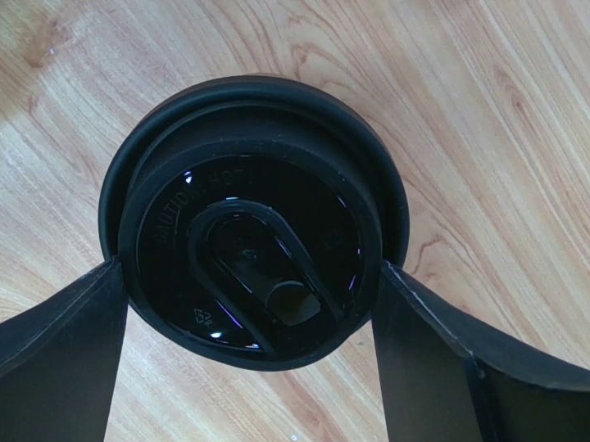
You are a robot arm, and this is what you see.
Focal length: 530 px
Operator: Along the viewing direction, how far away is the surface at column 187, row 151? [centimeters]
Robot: 12.8
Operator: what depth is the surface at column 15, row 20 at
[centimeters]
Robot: 22.6
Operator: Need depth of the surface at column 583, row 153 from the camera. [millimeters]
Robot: 273
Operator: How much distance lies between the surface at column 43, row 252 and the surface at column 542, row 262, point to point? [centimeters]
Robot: 25.3
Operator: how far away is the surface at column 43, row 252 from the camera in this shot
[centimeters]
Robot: 25.1
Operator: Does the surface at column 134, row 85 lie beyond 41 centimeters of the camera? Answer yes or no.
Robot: no
